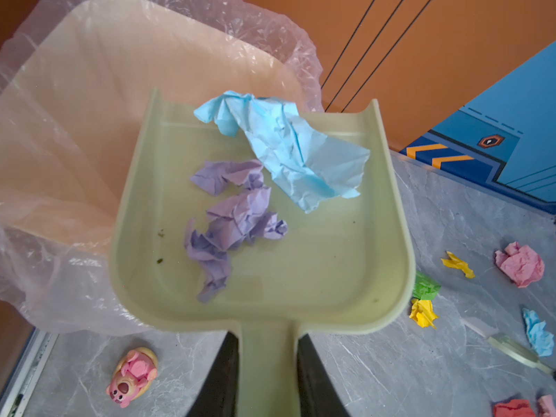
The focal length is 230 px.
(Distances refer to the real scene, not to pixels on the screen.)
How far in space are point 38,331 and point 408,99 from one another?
0.741 meters

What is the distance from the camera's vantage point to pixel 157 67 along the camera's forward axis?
0.240m

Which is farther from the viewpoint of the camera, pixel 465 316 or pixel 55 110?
pixel 465 316

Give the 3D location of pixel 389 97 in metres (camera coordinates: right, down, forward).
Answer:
(0.236, -0.222, 0.507)

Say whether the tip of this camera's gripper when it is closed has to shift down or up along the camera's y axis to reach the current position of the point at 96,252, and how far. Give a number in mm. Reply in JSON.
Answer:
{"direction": "up", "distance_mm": 25}

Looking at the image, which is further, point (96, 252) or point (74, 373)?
point (74, 373)

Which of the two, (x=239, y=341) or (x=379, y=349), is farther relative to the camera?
(x=379, y=349)

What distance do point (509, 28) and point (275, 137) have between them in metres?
0.483

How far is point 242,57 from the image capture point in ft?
0.742

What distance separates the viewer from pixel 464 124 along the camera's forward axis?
1.761ft

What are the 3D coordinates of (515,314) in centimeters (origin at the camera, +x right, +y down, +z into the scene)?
(55.8, 23.3, 58.4)

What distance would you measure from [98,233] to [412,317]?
0.557m

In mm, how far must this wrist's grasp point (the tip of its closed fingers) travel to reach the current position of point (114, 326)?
130

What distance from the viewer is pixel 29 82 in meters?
0.159

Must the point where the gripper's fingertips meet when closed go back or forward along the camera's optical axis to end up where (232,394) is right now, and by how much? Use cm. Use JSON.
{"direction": "back", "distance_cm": 2.8}

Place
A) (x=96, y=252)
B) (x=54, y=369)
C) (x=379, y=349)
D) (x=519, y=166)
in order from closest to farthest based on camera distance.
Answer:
(x=96, y=252) < (x=54, y=369) < (x=379, y=349) < (x=519, y=166)

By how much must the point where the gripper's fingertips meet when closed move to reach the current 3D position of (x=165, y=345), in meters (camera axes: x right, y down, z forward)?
(-0.167, 0.147, 0.260)

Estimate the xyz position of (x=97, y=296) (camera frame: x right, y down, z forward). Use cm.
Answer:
(-11.4, 5.2, 14.3)

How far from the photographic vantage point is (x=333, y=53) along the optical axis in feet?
1.458

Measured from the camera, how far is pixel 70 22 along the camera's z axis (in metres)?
0.178

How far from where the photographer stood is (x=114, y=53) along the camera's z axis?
21.8 cm

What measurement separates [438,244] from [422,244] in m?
0.050

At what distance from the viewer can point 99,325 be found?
15.8cm

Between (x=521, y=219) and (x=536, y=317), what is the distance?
0.825ft

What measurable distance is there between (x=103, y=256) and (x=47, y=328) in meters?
0.089

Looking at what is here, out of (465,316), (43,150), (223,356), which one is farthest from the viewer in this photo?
(465,316)

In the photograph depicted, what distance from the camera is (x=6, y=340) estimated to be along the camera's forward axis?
0.921 feet
